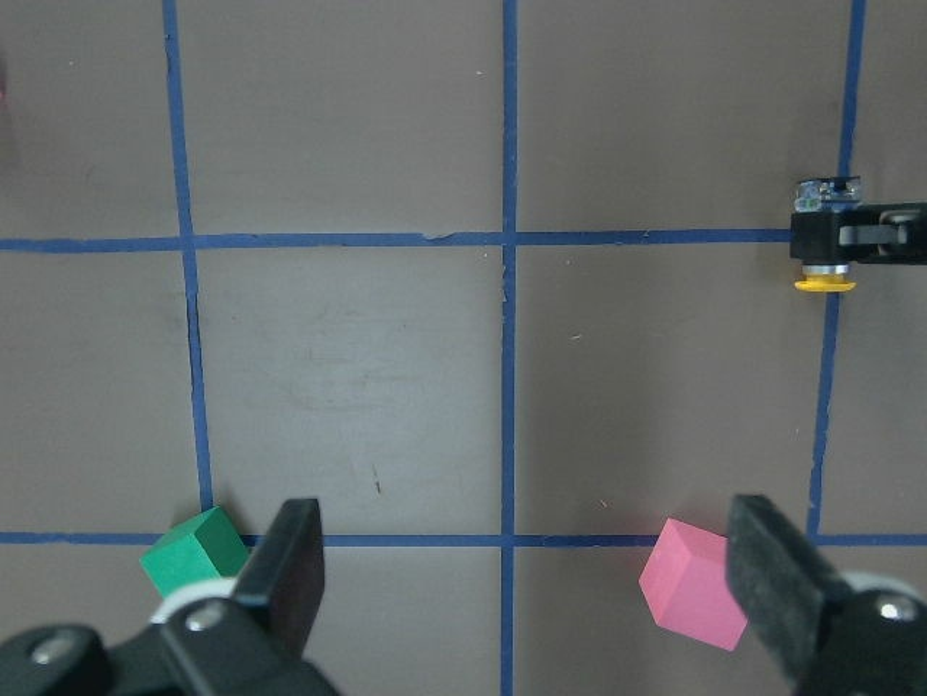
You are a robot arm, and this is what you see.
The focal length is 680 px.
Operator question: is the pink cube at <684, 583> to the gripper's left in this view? Nope
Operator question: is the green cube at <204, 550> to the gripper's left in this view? Yep
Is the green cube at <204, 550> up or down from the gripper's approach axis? Down.
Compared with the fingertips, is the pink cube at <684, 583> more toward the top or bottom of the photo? Bottom.
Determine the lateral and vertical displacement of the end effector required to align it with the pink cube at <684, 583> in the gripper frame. 0.127m right, 0.187m down.
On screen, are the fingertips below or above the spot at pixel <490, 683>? Above.
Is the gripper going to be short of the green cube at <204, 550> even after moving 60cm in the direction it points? Nope
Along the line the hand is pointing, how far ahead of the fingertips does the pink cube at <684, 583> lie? Roughly 0.281m.
